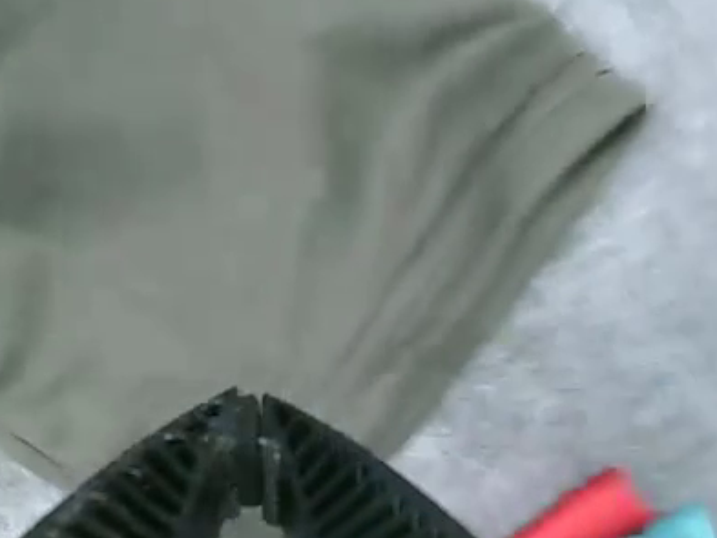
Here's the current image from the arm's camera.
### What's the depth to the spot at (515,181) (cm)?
23.0cm

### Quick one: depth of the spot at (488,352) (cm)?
24.0cm

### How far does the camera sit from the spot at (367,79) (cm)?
21.7cm

